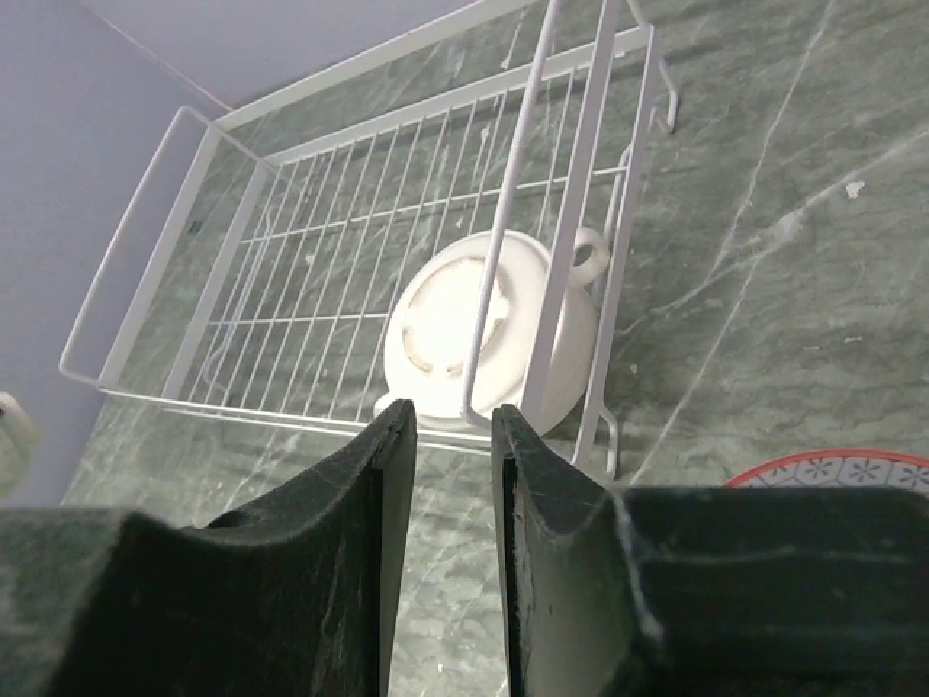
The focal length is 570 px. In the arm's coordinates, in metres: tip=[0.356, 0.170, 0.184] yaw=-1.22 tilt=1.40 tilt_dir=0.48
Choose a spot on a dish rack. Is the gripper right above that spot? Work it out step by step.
Dish rack: at (343, 214)
Spot straight below the gripper: (674, 514)
Error right in the image ~ -0.267 m
Error up in the image ~ 0.304 m
Image right, in the arm's axes = (cos(yaw), sin(yaw)) = (cos(-1.22), sin(-1.22)) = (0.344, -0.939)
Image up, in the arm's axes = (-sin(yaw), cos(yaw)) = (0.939, 0.344)
Move = error right * image right + error up * image up = -0.267 * (0.344, -0.939) + 0.304 * (0.939, 0.344) = (0.194, 0.355) m
New position = tip + move = (0.356, 0.170) + (0.194, 0.355) = (0.550, 0.525) m
Distance to move = sqrt(0.194**2 + 0.355**2) = 0.405 m
Lined up (within 0.02 m)? 0.405 >= 0.02, so no
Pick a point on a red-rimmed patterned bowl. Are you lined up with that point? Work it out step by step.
Red-rimmed patterned bowl: at (836, 465)
Spot straight below the gripper: (674, 514)
Error right in the image ~ 0.073 m
Error up in the image ~ 0.013 m
Image right, in the arm's axes = (cos(yaw), sin(yaw)) = (cos(-1.22), sin(-1.22)) = (0.344, -0.939)
Image up, in the arm's axes = (-sin(yaw), cos(yaw)) = (0.939, 0.344)
Move = error right * image right + error up * image up = 0.073 * (0.344, -0.939) + 0.013 * (0.939, 0.344) = (0.037, -0.064) m
New position = tip + move = (0.356, 0.170) + (0.037, -0.064) = (0.393, 0.106) m
Distance to move = sqrt(0.037**2 + (-0.064)**2) = 0.074 m
Lined up (within 0.02 m)? 0.074 >= 0.02, so no
